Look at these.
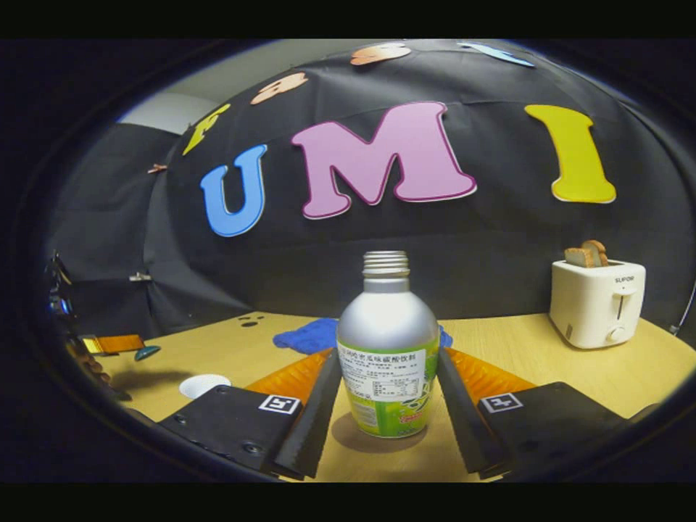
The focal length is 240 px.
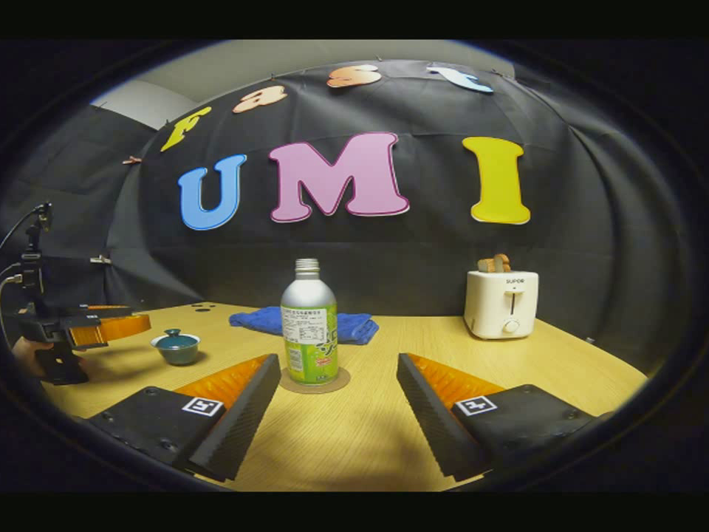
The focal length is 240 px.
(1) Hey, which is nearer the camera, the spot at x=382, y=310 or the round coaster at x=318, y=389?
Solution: round coaster at x=318, y=389
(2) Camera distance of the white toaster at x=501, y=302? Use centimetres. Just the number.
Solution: 35.2
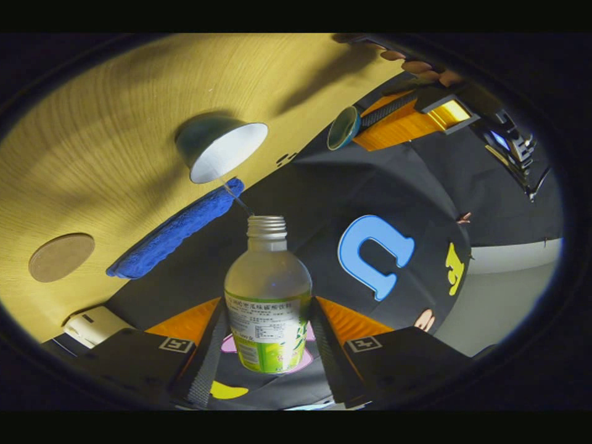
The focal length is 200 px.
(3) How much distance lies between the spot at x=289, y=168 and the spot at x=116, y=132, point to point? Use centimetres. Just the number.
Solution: 58.0
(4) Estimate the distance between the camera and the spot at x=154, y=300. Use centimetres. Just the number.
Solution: 37.5
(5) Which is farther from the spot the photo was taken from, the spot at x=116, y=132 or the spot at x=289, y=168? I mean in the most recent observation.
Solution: spot at x=289, y=168
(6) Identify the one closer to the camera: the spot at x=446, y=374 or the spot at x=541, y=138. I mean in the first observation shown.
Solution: spot at x=446, y=374
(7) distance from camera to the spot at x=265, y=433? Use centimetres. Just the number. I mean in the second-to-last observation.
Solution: 14.9
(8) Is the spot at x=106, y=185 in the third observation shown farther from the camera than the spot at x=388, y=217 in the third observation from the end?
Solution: No.
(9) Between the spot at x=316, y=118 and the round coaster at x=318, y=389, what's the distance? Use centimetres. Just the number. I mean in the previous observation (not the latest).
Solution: 71.4
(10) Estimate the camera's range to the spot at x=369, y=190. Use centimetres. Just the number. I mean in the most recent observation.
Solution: 59.5
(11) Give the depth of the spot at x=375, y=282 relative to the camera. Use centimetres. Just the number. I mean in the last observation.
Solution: 57.3
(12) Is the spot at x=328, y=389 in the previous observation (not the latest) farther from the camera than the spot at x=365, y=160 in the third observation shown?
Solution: No.
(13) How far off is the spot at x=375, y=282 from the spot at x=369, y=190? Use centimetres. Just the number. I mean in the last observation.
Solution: 33.1
